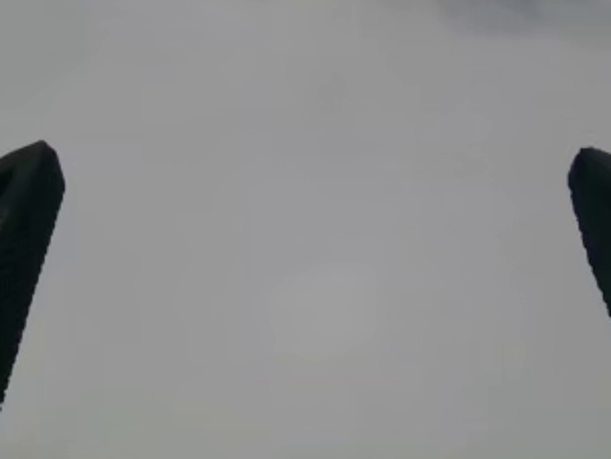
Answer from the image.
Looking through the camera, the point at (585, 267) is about 12.0 in away.
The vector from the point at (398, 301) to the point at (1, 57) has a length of 10.4 in.
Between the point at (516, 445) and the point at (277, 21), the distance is 11.7 in.
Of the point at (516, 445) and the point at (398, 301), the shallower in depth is the point at (516, 445).
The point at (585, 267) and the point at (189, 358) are 7.2 in apart.
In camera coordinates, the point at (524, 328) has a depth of 10.9 in.
